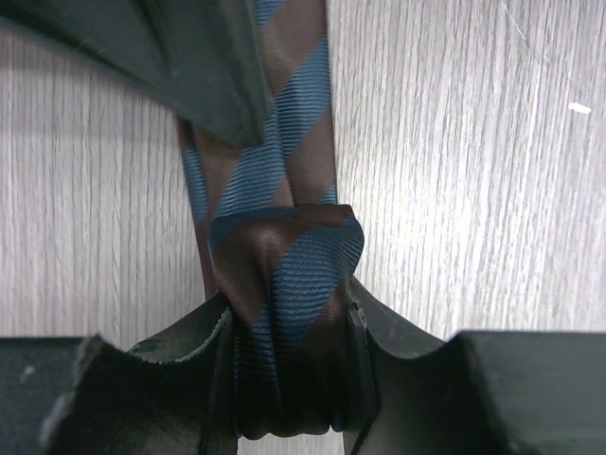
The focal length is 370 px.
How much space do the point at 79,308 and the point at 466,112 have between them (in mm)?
182

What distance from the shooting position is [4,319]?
0.516 ft

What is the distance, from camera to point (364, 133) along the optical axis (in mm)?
151

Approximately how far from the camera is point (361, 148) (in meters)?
0.152

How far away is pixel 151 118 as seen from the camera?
0.151m

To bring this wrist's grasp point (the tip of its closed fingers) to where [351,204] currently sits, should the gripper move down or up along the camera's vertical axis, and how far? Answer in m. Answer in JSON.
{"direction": "up", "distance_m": 0.029}

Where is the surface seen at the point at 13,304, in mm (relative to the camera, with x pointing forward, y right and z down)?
(157, -124, 32)

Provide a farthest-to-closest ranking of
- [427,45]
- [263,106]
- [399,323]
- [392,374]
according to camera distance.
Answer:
[427,45] > [263,106] > [399,323] > [392,374]

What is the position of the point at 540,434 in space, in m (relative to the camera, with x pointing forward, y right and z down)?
(0.031, 0.020, 0.017)

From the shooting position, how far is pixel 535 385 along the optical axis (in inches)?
1.28

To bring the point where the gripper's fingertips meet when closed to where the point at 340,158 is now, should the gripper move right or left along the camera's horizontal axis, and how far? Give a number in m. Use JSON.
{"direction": "right", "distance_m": 0.018}

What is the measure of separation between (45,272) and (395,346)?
152 millimetres

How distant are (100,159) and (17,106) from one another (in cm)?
4.0

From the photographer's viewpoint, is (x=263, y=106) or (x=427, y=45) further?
(x=427, y=45)

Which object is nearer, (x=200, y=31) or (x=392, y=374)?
(x=392, y=374)

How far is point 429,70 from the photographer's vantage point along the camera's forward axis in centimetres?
14.9

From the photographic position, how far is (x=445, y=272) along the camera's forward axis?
0.156 m

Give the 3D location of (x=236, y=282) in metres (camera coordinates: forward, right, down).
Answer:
(0.113, -0.021, 0.016)

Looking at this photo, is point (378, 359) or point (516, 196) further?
point (516, 196)

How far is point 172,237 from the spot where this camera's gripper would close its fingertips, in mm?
54

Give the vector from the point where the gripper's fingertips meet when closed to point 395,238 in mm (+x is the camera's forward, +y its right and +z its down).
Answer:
(6, 41, -15)

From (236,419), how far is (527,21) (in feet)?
0.590

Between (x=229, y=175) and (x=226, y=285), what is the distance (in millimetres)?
50

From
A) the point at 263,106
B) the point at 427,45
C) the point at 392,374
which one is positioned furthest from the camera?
the point at 427,45

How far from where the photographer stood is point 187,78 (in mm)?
110

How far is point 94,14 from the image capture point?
0.092 m

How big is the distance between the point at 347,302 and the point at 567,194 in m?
0.113
